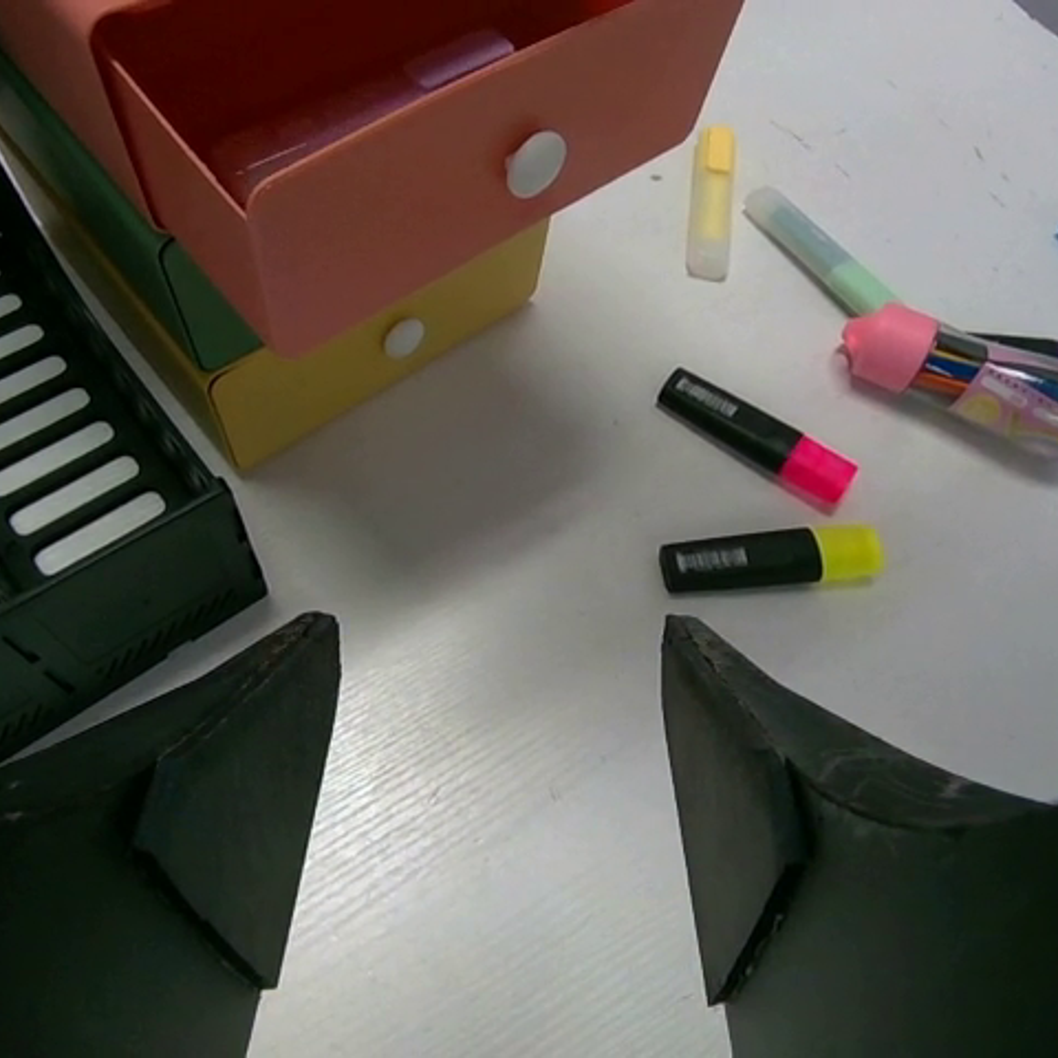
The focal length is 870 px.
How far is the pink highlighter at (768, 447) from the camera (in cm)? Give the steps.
Actual size ≈ 10.6 cm
Edges: (661, 388), (848, 492)
Apparent size = √((848 - 661)² + (492 - 388)²) = 214 px
Depth = focal length · actual size / apparent size = 870 · 10.6 / 214 = 43.1 cm
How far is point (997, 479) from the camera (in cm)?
45.6
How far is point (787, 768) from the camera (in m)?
0.081
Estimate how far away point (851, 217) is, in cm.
53.5
